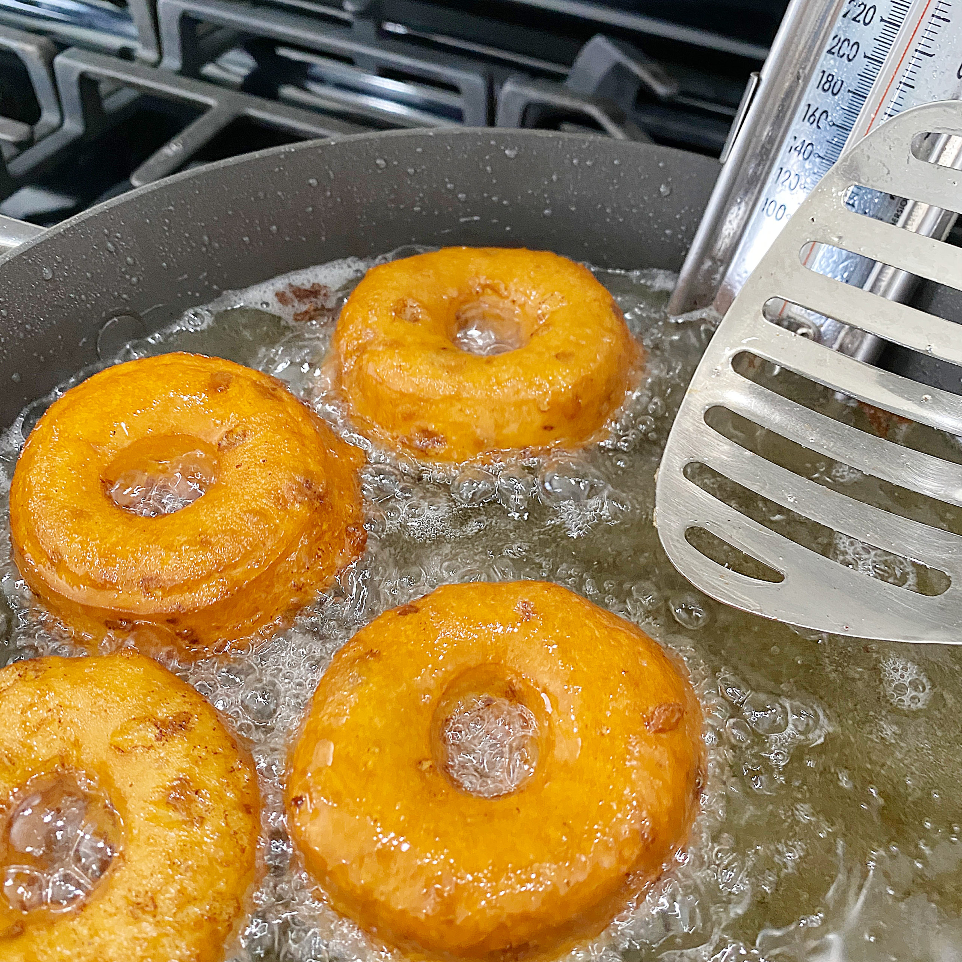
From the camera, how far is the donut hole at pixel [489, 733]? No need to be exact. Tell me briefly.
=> Somewhere near 277 millimetres.
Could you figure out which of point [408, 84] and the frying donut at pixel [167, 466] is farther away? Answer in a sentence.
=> Point [408, 84] is the more distant one.
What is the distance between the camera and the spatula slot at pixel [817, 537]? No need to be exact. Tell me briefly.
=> Roughly 315 millimetres.
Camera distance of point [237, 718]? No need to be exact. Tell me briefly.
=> Close to 281 millimetres.
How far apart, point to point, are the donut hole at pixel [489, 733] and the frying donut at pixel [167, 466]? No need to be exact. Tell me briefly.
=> 98 millimetres
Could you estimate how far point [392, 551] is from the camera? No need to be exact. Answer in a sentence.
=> The camera is 310 millimetres from point [392, 551].
